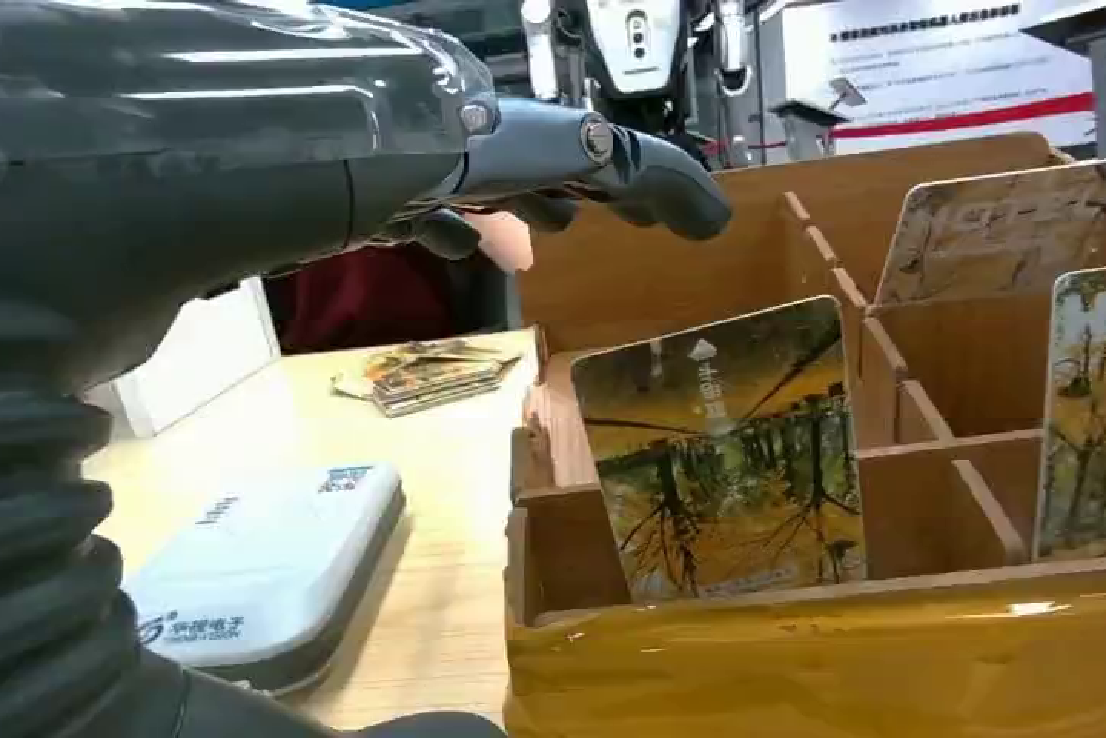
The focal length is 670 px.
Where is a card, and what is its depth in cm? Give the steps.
Position in the image: (716, 400)
Opposite edges: (596, 466), (851, 437)
Size in the image = sqrt((851 - 596)**2 + (466 - 437)**2) = 257 px
True size ~ 5.4 cm
Depth = focal length * true size / size in the image = 670 * 5.4 / 257 = 14.1 cm
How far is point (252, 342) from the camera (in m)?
0.628
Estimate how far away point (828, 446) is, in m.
0.140
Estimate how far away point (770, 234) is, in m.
0.251
